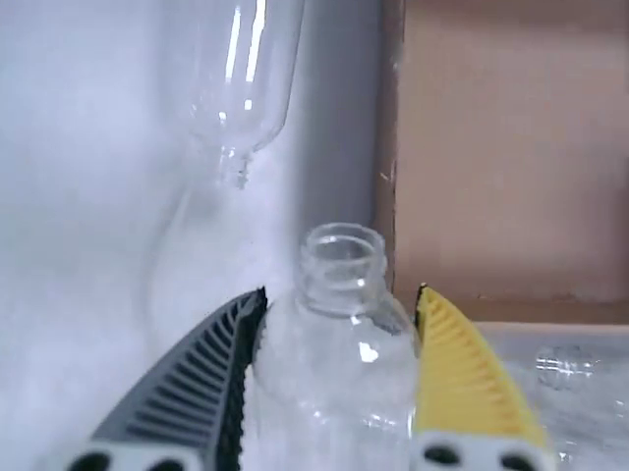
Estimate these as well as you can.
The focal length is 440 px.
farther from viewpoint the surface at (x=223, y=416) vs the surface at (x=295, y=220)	the surface at (x=295, y=220)
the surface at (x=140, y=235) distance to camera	0.190 m
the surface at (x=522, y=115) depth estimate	0.206 m
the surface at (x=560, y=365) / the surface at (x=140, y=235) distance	0.198 m
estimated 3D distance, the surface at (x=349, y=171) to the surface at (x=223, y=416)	0.134 m
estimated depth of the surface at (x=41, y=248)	0.186 m
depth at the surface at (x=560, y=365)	0.206 m
